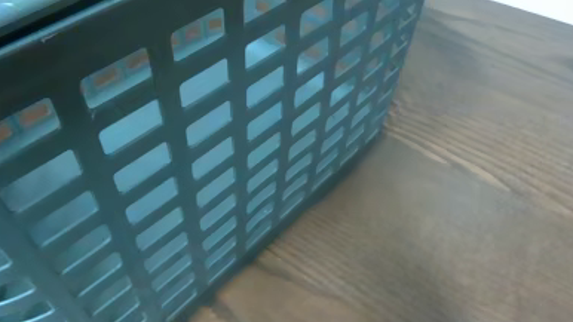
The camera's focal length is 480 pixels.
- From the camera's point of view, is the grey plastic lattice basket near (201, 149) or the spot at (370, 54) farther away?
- the spot at (370, 54)
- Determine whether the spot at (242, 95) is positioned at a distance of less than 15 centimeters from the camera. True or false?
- false
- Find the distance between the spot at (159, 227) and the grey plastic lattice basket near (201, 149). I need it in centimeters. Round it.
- 9 centimeters
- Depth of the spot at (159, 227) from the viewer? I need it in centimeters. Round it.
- 30 centimeters
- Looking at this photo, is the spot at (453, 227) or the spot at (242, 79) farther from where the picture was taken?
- the spot at (453, 227)
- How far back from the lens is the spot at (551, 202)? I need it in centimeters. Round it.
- 42 centimeters
